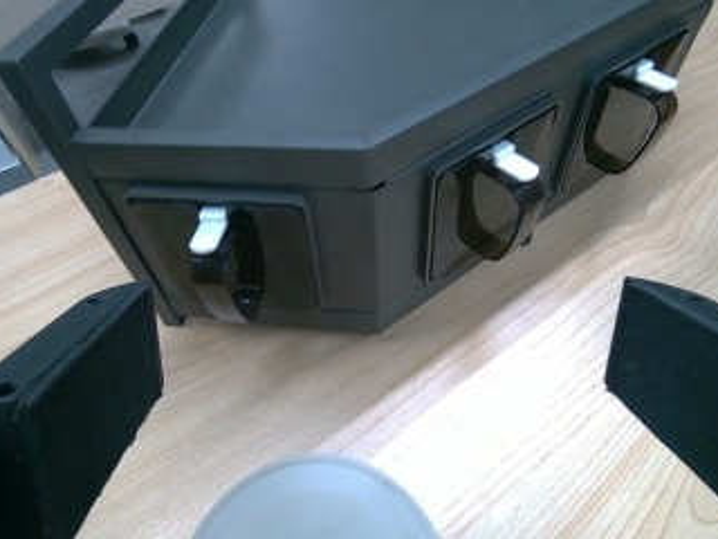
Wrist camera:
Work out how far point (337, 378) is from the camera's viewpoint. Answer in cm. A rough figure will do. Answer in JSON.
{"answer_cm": 27}

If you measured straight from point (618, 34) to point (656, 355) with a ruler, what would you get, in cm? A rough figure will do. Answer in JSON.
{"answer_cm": 24}

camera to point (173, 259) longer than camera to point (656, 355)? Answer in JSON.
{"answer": true}

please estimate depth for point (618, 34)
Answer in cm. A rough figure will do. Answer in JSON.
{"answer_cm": 26}

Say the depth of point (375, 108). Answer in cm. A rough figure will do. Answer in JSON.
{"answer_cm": 25}

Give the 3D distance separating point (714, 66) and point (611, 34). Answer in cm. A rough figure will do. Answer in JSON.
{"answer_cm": 30}

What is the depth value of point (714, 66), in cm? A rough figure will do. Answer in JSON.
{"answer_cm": 47}

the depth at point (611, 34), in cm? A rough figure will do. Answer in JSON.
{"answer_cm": 26}

